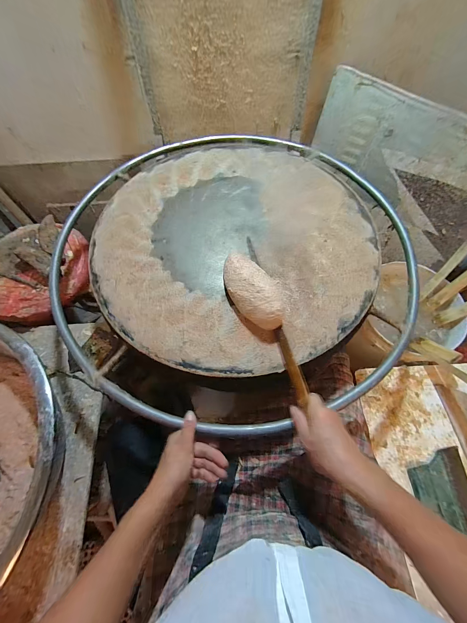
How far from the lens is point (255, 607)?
0.21 meters

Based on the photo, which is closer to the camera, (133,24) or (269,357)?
(269,357)

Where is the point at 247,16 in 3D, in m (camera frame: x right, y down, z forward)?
(0.035, -0.740, 0.636)

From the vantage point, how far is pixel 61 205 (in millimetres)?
1047

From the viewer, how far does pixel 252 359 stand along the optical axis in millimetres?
458

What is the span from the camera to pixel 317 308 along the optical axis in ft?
1.63

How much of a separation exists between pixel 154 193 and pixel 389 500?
72.3cm

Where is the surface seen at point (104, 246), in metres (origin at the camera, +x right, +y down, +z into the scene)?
(-0.291, -0.147, 0.570)

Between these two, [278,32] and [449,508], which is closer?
[449,508]

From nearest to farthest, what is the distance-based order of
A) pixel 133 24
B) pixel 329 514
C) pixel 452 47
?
pixel 329 514, pixel 133 24, pixel 452 47

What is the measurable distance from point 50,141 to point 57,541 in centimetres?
122.1

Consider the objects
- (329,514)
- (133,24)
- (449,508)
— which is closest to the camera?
(329,514)

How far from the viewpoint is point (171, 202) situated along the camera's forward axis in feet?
2.04

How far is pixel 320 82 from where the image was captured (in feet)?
2.49

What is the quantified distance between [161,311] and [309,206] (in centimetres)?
42.5

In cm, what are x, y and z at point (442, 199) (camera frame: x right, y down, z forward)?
(61.2, -32.9, 74.2)

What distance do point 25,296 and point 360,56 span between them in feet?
3.79

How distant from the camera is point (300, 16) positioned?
2.087 ft

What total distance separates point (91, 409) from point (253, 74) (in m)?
1.03

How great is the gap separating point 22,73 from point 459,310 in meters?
1.46

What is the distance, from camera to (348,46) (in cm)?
69.1

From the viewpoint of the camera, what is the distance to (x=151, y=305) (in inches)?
19.88

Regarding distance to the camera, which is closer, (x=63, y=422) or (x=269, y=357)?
(x=269, y=357)
